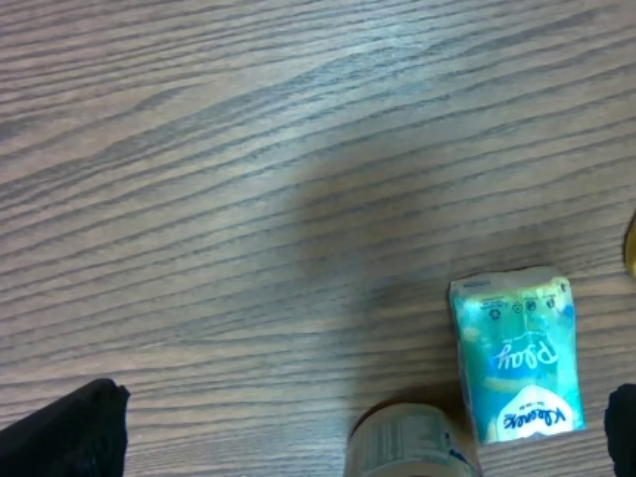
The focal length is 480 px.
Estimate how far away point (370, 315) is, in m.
0.235
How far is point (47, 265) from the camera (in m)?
0.231
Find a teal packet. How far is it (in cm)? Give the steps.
Position in the image: (511, 306)
Endpoints: (507, 273), (530, 436)
Span in the image = √((530 - 507)² + (436 - 273)²) = 165 px
True span ≈ 7.6 cm
Distance from the camera = focal length · true span / span in the image = 480 · 7.6 / 165 = 22.1 cm
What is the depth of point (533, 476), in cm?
25.1
